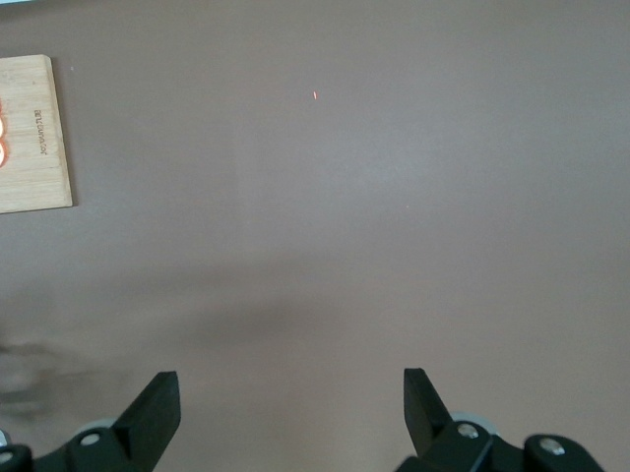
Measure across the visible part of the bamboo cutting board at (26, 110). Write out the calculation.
Real size: about 24.0 cm
Edge pixels: (21, 57), (36, 208)
Apparent size = sqrt((36 - 21)^2 + (208 - 57)^2) = 152 px
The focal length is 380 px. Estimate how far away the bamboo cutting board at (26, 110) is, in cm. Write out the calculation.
Depth = focal length * real size / apparent size = 380 * 24.0 / 152 = 60.0 cm
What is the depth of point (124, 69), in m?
0.61
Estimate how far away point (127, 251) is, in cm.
63.7
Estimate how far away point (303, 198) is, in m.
0.62
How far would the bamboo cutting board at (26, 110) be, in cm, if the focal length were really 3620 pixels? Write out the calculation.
Depth = focal length * real size / apparent size = 3620 * 24.0 / 152 = 571.6 cm
